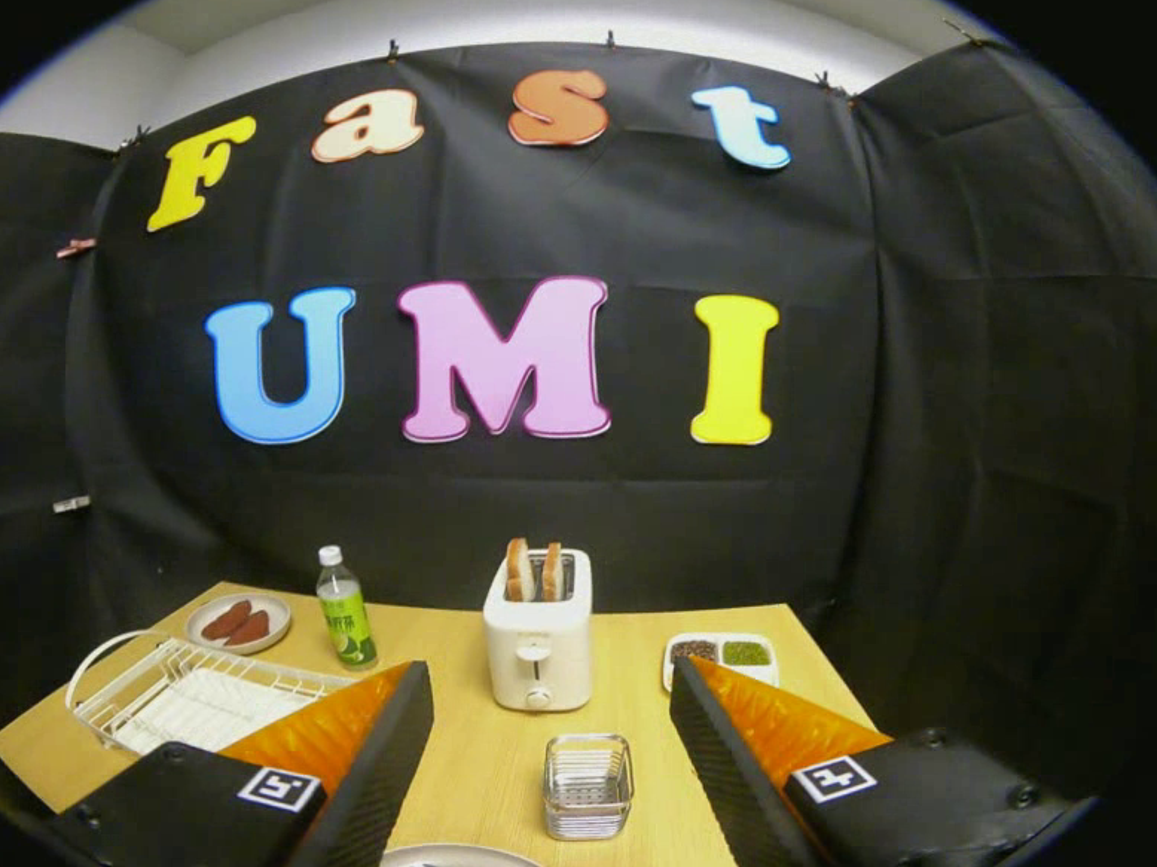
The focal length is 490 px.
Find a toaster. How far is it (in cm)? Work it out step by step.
Position in the image: (537, 629)
Endpoints: (485, 629), (588, 629)
Size in pixels = 588 − 485 = 103 px
Actual size ≈ 11.2 cm
Distance = focal length × actual size / size in pixels = 490 × 11.2 / 103 = 53.3 cm
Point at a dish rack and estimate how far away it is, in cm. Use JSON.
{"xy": [194, 696], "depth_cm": 46.1}
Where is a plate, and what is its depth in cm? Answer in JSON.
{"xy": [220, 604], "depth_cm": 72.5}
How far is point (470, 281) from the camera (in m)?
0.754
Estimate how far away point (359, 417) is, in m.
0.796
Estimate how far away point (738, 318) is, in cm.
79.1
